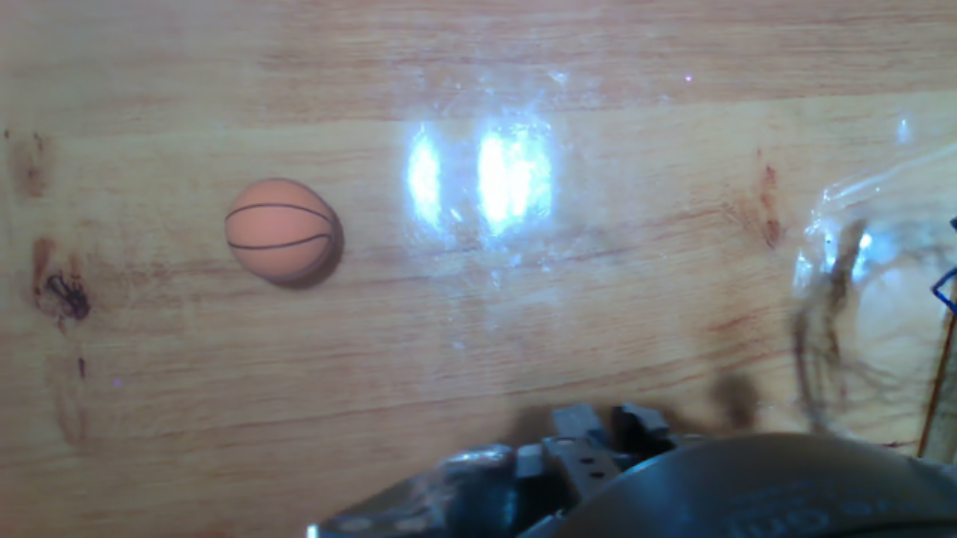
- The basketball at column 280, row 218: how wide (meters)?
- 0.059 m
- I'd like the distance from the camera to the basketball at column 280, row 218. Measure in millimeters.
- I'd estimate 374 mm.
